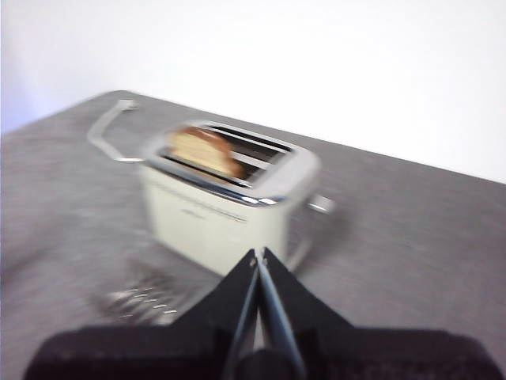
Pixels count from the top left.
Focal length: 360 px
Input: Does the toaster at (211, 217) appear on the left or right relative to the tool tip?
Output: Left
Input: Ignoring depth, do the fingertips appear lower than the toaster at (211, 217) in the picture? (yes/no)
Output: Yes
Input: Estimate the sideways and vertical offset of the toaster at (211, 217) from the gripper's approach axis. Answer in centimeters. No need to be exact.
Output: Left by 6 cm and down by 13 cm
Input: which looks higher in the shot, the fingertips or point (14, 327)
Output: The fingertips
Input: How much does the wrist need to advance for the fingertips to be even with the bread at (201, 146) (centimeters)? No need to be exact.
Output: Approximately 35 cm
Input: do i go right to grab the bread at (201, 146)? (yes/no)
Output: No
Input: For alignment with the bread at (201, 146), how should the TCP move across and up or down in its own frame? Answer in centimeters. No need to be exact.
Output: Left by 8 cm and down by 4 cm
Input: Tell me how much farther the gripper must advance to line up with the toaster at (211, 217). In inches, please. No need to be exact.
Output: Approximately 12 in
